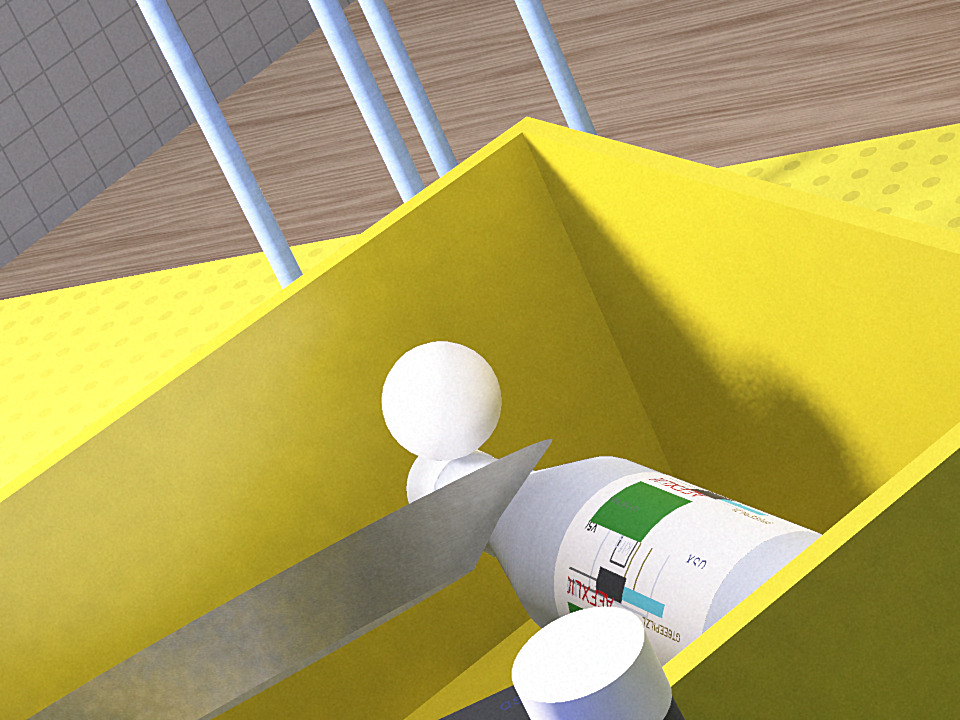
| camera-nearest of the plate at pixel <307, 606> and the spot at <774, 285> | the plate at pixel <307, 606> |
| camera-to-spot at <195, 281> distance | 1361 millimeters |
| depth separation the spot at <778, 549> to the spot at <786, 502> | 211 millimeters |
